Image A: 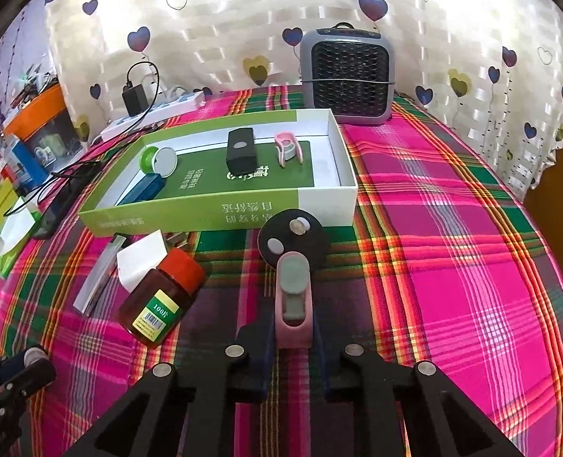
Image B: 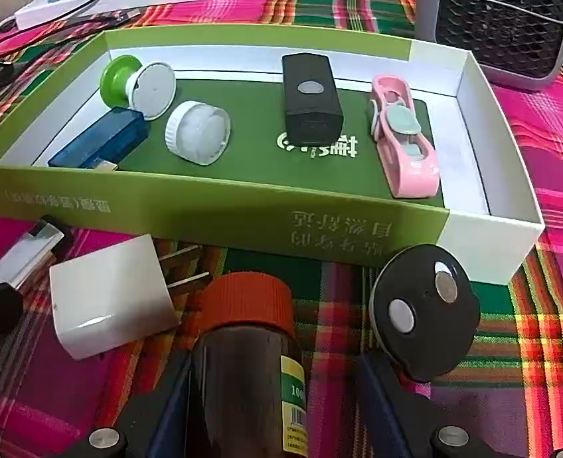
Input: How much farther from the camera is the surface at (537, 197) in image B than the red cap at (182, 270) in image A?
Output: 5.8 centimeters
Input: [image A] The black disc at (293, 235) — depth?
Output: About 13.8 centimeters
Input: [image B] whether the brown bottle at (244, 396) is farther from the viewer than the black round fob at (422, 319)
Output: No
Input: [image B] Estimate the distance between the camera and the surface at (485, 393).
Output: About 11.6 centimeters
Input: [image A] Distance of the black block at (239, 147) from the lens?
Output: About 21.1 centimeters
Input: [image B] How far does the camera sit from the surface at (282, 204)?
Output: About 13.3 centimeters
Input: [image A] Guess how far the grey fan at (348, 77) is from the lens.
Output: About 23.6 centimeters
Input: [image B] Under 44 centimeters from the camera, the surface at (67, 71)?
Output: Yes
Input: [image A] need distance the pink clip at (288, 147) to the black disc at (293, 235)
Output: About 11.9 centimeters
